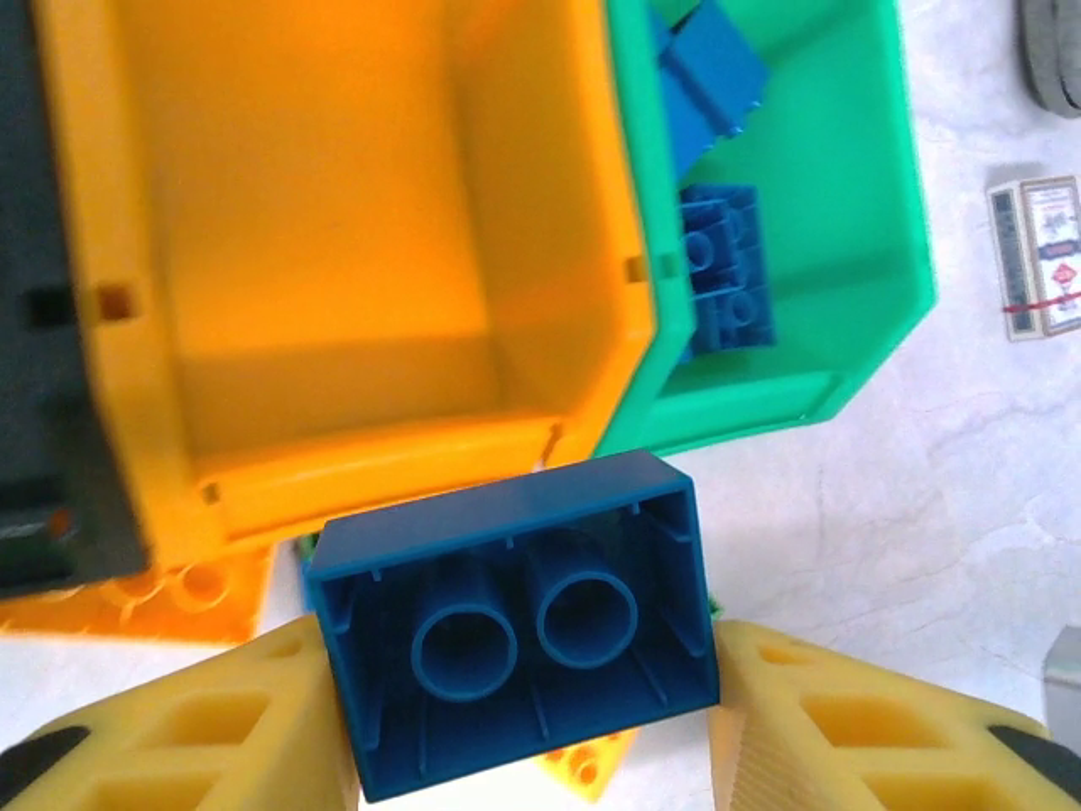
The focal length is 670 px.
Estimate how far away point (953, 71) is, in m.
0.367
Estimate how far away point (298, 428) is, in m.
0.202
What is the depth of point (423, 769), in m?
0.080
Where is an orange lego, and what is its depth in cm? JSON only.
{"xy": [208, 604], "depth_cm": 17.4}
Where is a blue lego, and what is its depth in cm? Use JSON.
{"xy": [586, 561], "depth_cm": 8.3}
